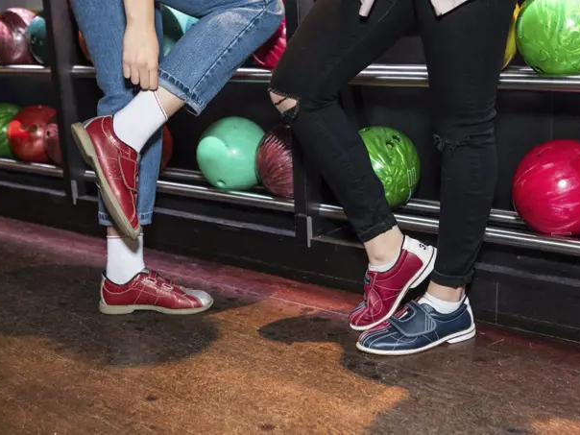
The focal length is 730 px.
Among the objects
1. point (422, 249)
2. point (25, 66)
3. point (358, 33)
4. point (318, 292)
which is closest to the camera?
point (358, 33)

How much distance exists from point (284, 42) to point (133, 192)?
28.4 inches

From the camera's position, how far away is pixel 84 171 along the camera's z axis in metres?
2.69

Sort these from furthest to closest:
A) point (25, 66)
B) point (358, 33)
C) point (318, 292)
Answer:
1. point (25, 66)
2. point (318, 292)
3. point (358, 33)

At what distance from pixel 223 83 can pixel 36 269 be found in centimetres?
104

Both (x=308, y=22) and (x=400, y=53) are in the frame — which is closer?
(x=308, y=22)

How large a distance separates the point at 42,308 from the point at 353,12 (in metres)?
1.16

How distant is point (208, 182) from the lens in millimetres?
2566

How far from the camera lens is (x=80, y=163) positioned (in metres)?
2.69

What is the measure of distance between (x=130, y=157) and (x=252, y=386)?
1.86 ft

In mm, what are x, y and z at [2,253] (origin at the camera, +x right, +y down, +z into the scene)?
(-986, 125, 2520)

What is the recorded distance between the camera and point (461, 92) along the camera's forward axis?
4.69 feet

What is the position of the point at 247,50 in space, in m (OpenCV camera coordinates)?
(-0.10, -0.39, 1.70)

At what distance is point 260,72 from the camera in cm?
210

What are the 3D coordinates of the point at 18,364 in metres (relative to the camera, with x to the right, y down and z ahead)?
(-0.61, 0.33, 1.65)

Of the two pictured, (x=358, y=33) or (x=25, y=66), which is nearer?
(x=358, y=33)

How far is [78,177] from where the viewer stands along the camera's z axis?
2.68m

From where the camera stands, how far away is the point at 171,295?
6.35 ft

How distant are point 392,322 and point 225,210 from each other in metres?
1.10

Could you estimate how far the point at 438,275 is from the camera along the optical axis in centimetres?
163

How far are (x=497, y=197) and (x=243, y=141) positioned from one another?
0.77m

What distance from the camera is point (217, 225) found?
7.71ft

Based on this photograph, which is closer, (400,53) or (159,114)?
(159,114)
